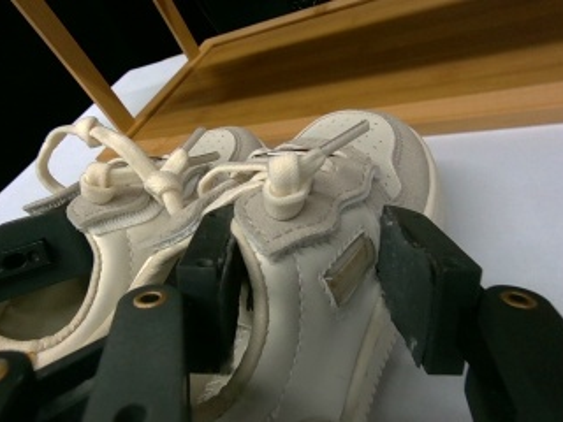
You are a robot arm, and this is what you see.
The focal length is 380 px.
For pixel (539, 257) versus pixel (379, 324), the deeper object is pixel (539, 257).
Measured from the camera, pixel (310, 72) is 30.5 cm away.
Looking through the camera, pixel (224, 90) is about 35.0 cm away.
Pixel (410, 320) lies at roughly 8.0 cm from the camera.
Measured from the camera, pixel (461, 298) is 6.9 cm away.
